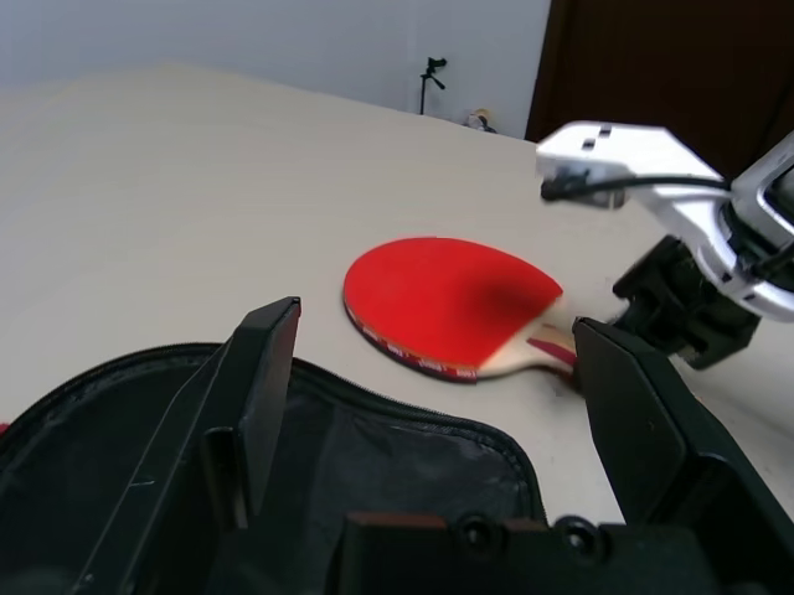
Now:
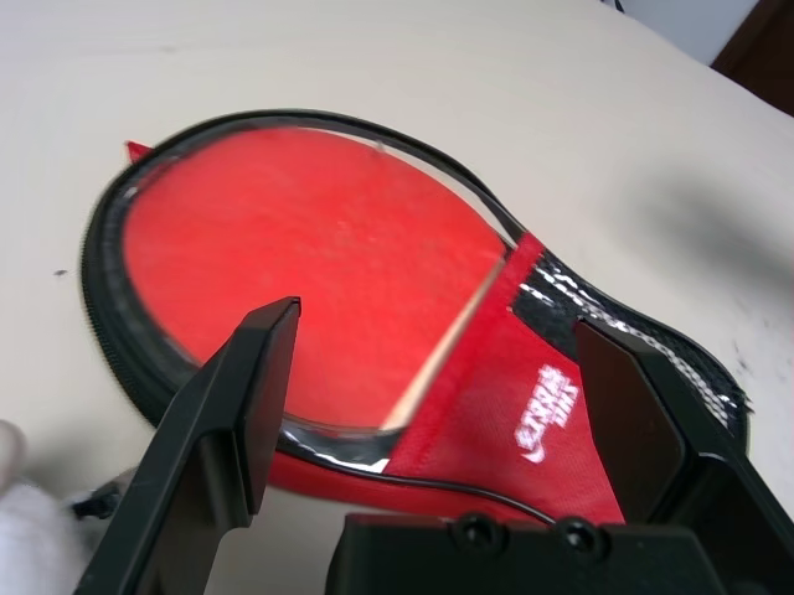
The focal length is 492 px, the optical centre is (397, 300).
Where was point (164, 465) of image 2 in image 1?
on the gripper
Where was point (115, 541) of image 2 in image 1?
on the gripper
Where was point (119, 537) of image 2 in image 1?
on the gripper
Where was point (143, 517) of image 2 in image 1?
on the gripper
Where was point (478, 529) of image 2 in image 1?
on the gripper
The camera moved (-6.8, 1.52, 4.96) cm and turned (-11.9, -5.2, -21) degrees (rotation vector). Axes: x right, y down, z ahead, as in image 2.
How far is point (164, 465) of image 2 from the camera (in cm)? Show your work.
Same point in image 1: it moves with the camera, so can't triangulate
Depth ≈ 7.0 cm
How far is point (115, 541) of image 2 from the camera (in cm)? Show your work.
Same point in image 1: it moves with the camera, so can't triangulate
Depth ≈ 6.0 cm
